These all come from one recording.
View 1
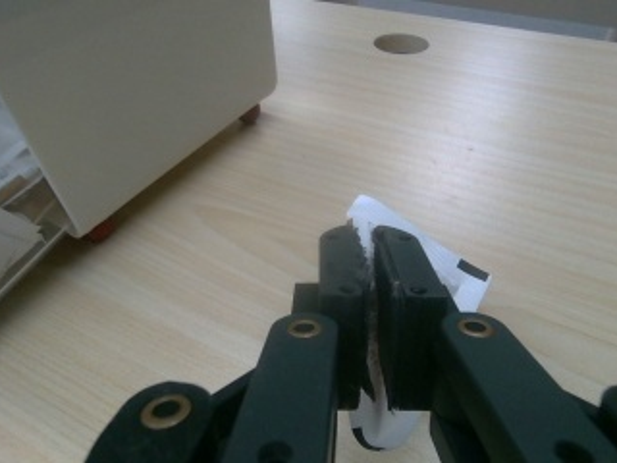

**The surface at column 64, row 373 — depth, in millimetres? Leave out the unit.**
158

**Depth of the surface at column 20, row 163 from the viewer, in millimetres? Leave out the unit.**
164

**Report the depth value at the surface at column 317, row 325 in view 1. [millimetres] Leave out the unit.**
73

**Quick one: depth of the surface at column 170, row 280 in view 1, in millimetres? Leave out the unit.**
188

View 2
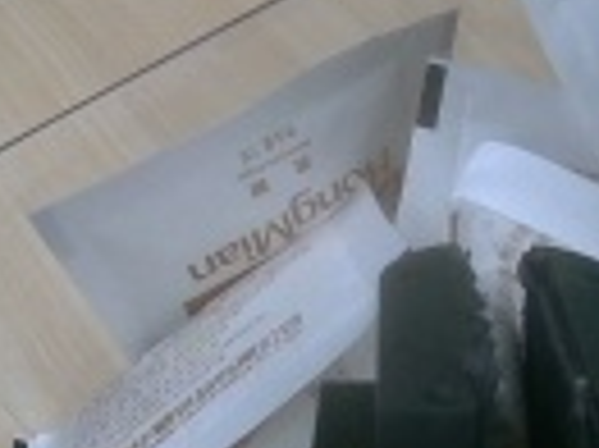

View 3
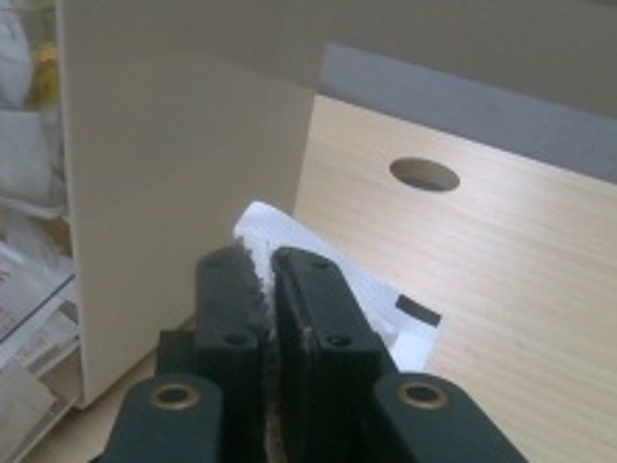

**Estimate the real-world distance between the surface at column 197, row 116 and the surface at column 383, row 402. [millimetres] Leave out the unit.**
155

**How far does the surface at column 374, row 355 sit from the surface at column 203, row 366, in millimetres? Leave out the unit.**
22

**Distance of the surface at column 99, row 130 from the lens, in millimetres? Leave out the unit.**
165

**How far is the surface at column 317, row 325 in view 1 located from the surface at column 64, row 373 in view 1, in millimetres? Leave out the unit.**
131

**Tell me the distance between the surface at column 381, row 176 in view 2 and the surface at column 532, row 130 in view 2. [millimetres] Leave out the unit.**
24

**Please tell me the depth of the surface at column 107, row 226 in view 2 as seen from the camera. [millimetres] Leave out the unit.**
142

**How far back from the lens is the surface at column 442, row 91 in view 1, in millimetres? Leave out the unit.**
304

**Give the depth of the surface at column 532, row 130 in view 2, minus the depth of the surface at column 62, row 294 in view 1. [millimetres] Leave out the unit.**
-38

